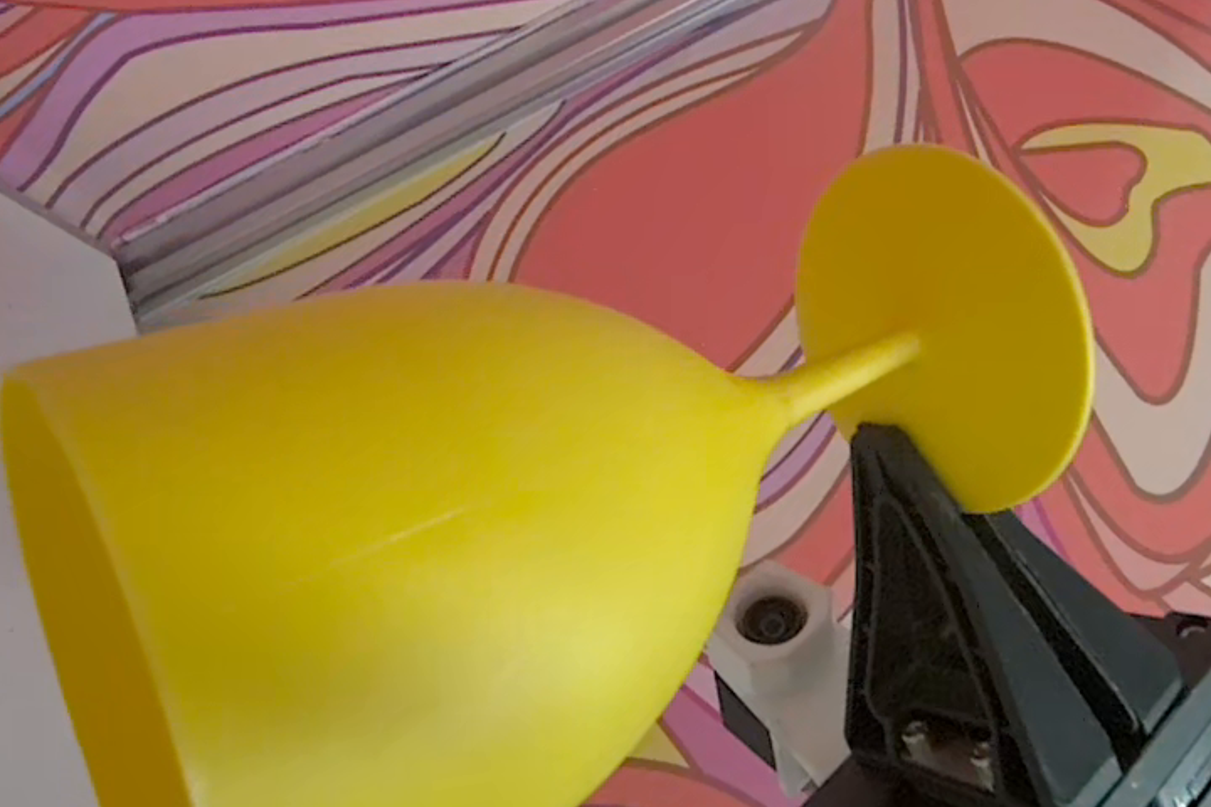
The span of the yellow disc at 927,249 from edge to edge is 7.1cm.
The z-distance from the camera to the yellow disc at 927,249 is 23.1cm.
